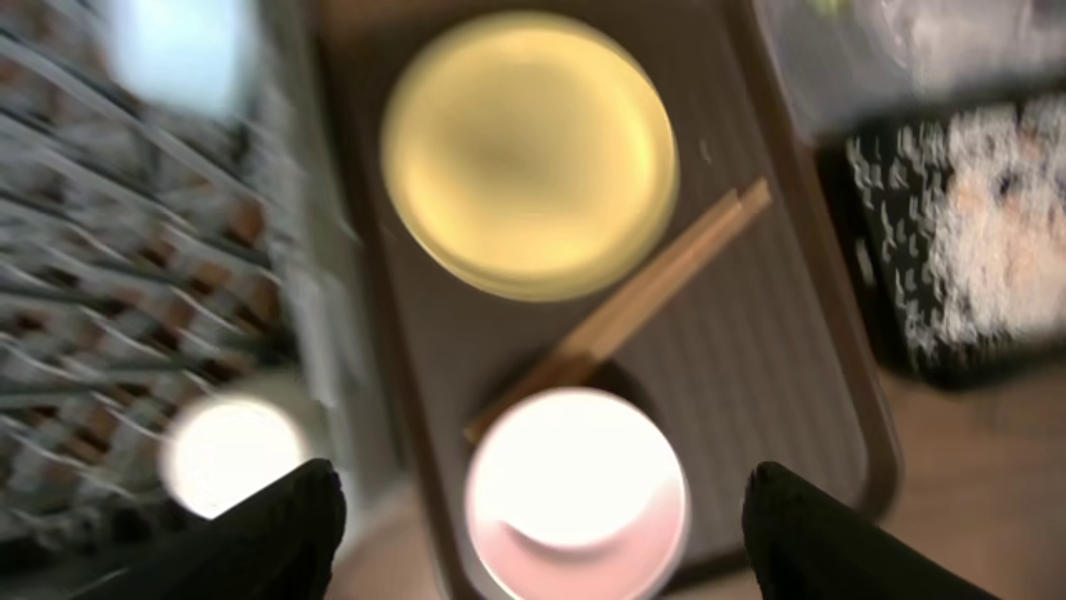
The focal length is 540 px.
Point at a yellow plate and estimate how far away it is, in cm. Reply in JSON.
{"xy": [530, 152], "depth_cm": 36.3}
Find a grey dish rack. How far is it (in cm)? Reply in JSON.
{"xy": [184, 275], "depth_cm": 32.9}
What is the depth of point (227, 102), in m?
0.30
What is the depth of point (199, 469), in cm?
23.4
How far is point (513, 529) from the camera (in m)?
0.33
